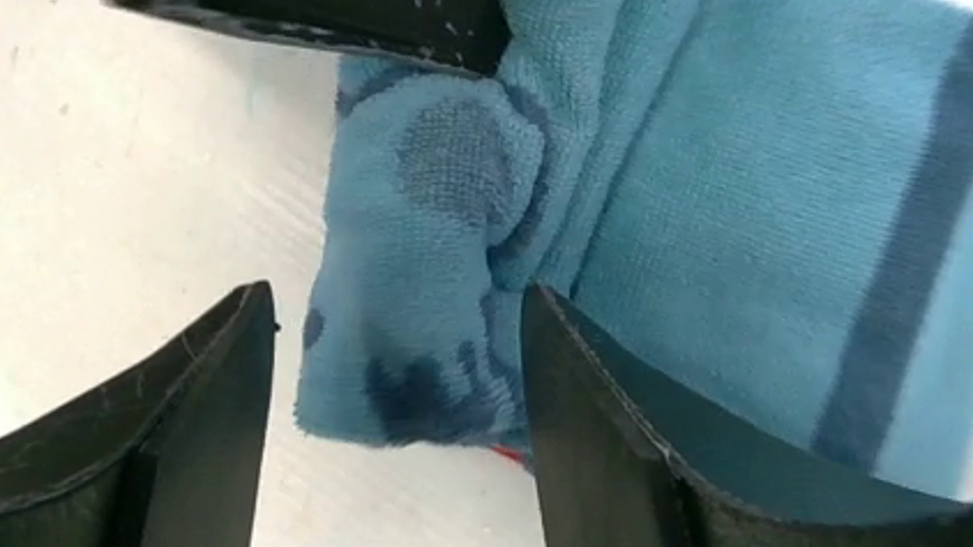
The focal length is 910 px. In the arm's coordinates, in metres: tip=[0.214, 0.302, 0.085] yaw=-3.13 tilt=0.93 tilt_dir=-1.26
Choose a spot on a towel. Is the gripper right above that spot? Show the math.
Towel: pixel (778, 160)
Where the gripper would land: (455, 289)
Offset right in the picture ~ 0.059 m
Offset up in the picture ~ 0.026 m
Picture right, in the arm's axes = (cos(yaw), sin(yaw)) = (cos(-3.13), sin(-3.13)) = (-1.000, -0.012)
Picture up, in the arm's axes = (-sin(yaw), cos(yaw)) = (0.012, -1.000)
Move = offset right * picture right + offset up * picture up = 0.059 * (-1.000, -0.012) + 0.026 * (0.012, -1.000) = (-0.059, -0.027) m
Goal = tip + move = (0.214, 0.302) + (-0.059, -0.027) = (0.155, 0.275) m
Length of the move = sqrt((-0.059)**2 + (-0.027)**2) = 0.065 m
Lined up (within 0.02 m)? 0.065 >= 0.02, so no
